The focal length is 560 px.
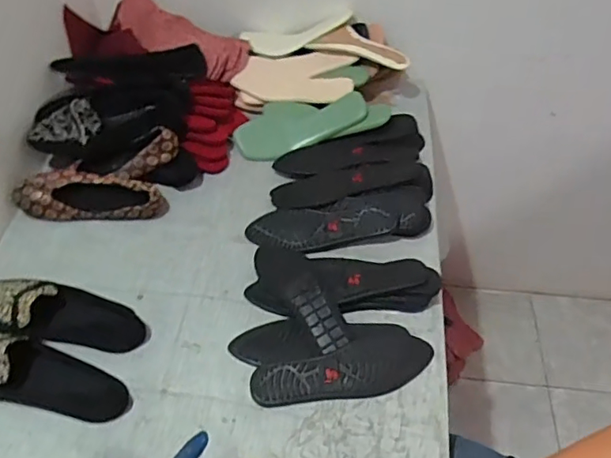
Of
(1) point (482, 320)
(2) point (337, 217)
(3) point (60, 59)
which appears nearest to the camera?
(2) point (337, 217)

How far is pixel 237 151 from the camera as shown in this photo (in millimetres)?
1028

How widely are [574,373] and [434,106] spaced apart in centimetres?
88.9

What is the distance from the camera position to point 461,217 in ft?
5.279

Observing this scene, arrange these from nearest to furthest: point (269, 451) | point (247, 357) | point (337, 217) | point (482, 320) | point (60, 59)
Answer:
point (269, 451), point (247, 357), point (337, 217), point (60, 59), point (482, 320)

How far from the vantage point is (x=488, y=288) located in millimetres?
1770

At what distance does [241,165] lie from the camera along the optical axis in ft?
3.298

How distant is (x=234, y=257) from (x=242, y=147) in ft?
0.830

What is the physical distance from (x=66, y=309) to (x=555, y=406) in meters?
1.341

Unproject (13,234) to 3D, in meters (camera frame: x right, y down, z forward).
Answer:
(-0.518, 0.010, 0.997)

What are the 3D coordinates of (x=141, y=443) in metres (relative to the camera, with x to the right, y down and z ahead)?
(-0.200, 0.262, 0.684)

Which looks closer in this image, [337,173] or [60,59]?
[337,173]

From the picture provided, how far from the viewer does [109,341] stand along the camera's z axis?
770 mm

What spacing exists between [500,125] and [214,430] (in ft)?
3.392

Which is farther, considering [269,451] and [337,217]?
[337,217]

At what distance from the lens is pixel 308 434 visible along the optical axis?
2.253 ft

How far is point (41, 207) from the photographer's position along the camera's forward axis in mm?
908

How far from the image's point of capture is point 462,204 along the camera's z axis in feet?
5.178

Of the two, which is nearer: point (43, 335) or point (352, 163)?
point (43, 335)

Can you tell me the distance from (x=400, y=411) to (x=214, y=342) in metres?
0.267

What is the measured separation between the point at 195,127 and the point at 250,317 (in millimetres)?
396

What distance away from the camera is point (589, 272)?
68.25 inches

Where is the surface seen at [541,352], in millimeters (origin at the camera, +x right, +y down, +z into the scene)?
(702, 367, 1645)
